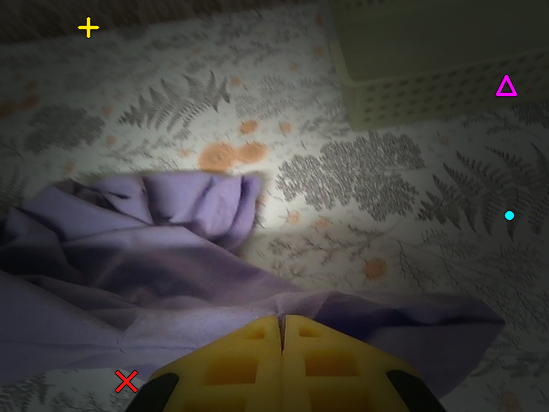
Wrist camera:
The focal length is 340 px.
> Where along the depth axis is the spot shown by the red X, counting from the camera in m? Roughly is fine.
0.30 metres
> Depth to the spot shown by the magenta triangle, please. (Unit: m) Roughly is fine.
0.33 metres
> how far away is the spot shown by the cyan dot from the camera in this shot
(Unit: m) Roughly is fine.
0.31 metres
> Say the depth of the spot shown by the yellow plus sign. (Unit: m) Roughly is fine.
0.57 metres
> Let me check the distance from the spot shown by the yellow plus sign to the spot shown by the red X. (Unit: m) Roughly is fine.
0.57 metres
